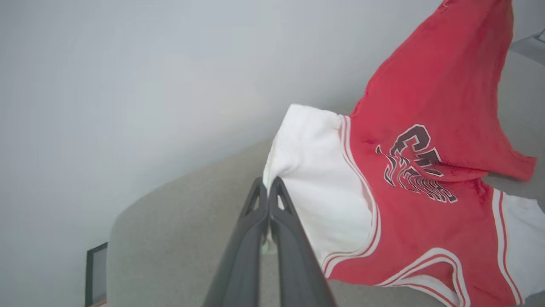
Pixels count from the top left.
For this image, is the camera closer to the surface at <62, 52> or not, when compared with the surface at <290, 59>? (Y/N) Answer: Y
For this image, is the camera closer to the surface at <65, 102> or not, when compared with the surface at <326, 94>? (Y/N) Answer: Y
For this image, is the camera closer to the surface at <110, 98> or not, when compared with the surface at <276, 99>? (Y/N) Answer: Y
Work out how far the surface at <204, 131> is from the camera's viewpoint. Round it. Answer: 22 in
